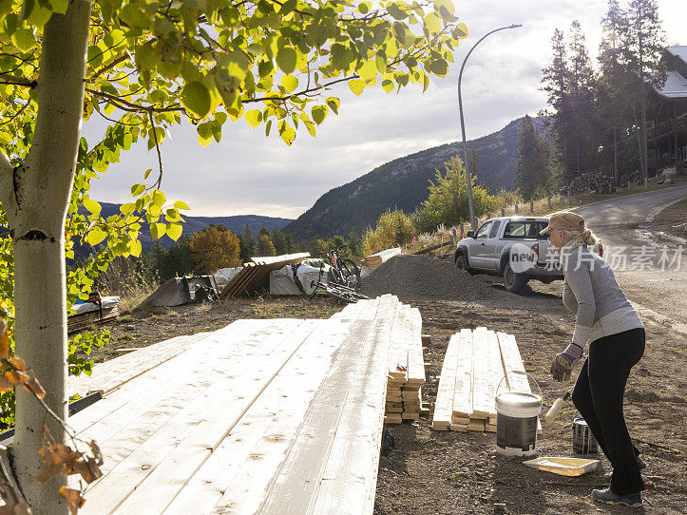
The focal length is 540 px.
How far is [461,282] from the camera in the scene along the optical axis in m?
17.5

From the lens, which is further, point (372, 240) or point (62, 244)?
point (372, 240)

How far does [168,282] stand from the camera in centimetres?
1715

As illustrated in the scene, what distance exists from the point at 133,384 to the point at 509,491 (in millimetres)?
3103

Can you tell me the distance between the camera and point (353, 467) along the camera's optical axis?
2686 mm

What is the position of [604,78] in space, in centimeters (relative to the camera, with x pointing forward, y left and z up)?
(5135, -2499, 1713)

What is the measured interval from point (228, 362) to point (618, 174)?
55.7 m

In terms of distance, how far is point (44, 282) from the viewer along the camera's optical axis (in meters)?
1.75

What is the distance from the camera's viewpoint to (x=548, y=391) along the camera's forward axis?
683 centimetres

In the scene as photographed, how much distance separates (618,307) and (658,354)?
5423 millimetres

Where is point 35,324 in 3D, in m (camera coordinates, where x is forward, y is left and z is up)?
(1.74, 1.01, -0.22)

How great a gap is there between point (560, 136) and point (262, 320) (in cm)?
5746

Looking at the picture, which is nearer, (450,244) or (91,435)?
(91,435)

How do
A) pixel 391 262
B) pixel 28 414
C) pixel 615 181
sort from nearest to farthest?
pixel 28 414
pixel 391 262
pixel 615 181

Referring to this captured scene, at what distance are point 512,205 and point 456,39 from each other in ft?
139

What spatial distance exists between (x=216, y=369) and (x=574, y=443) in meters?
3.37

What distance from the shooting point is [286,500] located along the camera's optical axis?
2342mm

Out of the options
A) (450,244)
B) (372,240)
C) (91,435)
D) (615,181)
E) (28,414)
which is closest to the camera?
(28,414)

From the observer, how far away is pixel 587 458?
4897 millimetres

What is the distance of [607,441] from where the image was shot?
4.12 meters

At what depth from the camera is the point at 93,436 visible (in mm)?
3073

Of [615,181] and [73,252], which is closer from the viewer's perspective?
[73,252]

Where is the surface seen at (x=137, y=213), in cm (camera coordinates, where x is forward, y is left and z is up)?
(268, 104, 22)
